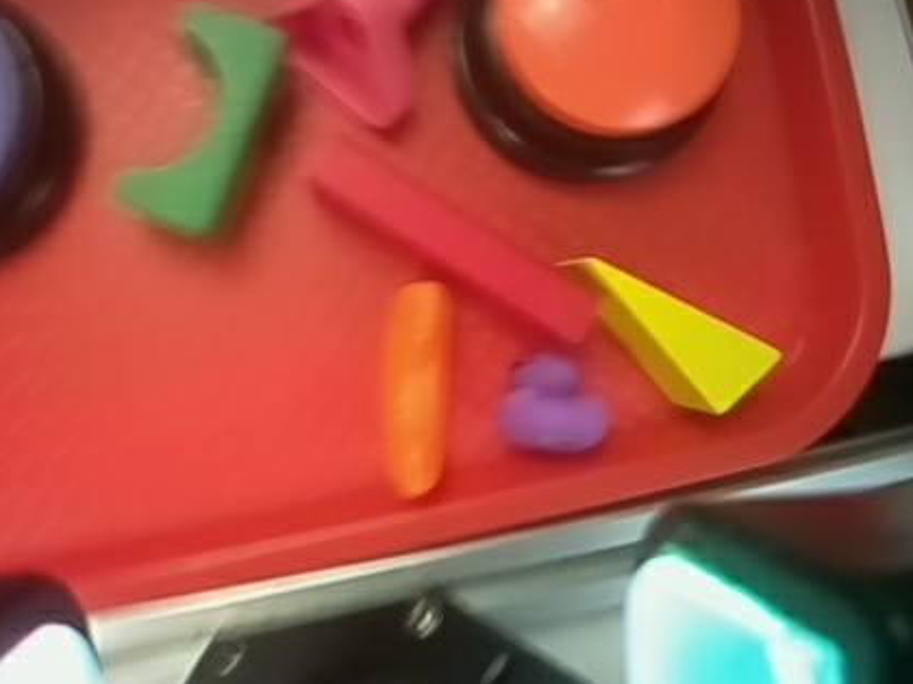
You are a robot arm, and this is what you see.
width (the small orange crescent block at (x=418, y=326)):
2.0 cm.
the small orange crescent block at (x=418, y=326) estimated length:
6.3 cm.
